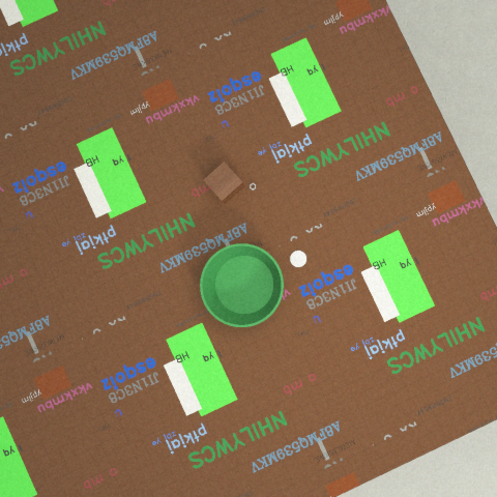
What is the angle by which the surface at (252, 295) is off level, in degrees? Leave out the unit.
0
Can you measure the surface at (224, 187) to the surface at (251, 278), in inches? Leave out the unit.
5.7
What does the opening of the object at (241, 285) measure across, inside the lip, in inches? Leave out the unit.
4.5
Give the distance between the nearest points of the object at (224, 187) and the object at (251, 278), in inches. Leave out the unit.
2.7
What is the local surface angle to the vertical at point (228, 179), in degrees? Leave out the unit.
90
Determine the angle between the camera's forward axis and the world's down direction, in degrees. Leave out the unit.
5
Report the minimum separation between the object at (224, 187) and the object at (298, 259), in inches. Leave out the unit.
5.0
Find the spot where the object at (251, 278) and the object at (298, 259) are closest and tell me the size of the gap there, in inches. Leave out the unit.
1.2
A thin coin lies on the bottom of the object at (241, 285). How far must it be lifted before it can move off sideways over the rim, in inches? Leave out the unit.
1.8
